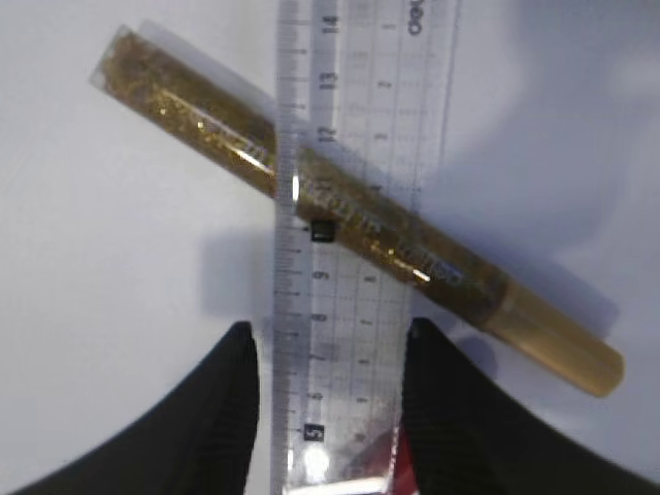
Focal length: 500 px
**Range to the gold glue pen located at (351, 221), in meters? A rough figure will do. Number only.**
0.11

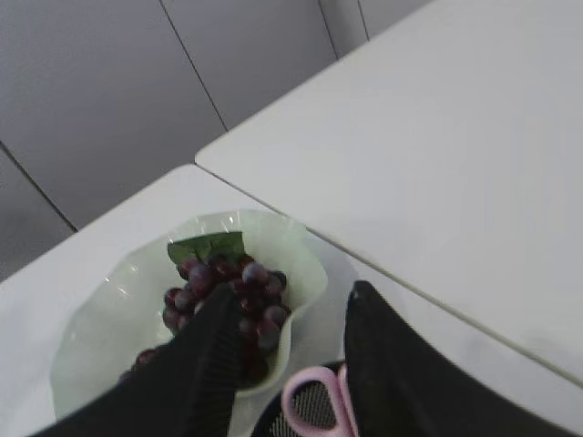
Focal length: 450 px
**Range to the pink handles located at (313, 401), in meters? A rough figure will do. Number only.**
0.19

